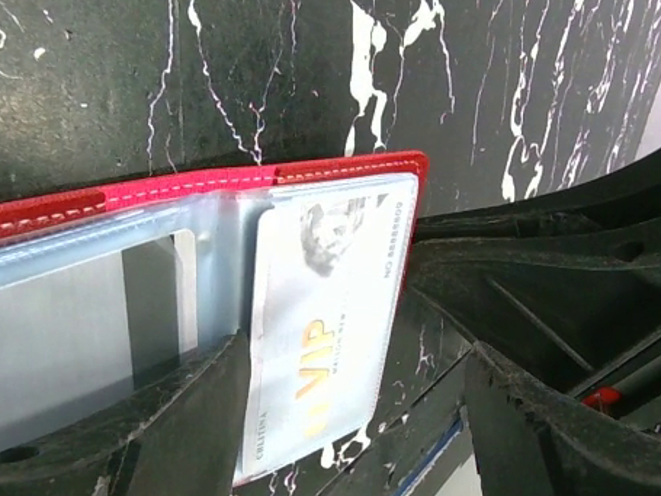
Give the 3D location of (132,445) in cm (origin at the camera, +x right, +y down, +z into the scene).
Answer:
(-2.8, 2.8, 8.0)

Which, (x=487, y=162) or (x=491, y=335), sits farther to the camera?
(x=487, y=162)

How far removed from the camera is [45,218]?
10.4 cm

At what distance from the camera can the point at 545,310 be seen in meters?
0.188

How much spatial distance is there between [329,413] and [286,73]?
10.6cm

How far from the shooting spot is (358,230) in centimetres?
16.2

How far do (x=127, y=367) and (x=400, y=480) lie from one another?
0.254 meters

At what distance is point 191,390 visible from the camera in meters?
0.107

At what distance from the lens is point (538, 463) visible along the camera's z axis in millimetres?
83

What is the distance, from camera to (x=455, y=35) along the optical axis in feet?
0.680

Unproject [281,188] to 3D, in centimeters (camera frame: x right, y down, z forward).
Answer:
(-1.2, -1.4, 14.3)

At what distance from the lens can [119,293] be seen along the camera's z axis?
0.381 feet

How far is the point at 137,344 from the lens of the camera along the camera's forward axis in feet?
0.405

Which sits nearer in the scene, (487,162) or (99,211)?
(99,211)

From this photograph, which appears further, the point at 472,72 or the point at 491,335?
the point at 472,72

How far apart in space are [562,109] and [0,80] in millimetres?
317

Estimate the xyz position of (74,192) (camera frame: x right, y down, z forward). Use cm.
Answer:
(-4.8, -1.0, 11.0)

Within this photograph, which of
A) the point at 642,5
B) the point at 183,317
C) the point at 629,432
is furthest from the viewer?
the point at 642,5

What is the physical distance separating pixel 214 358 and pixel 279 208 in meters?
0.038

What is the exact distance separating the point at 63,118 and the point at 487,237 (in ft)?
0.440

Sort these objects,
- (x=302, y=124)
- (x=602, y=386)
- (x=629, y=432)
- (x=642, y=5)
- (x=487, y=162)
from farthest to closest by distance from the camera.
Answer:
1. (x=642, y=5)
2. (x=487, y=162)
3. (x=602, y=386)
4. (x=302, y=124)
5. (x=629, y=432)

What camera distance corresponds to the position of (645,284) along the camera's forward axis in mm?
171

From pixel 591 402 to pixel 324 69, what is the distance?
0.139 meters
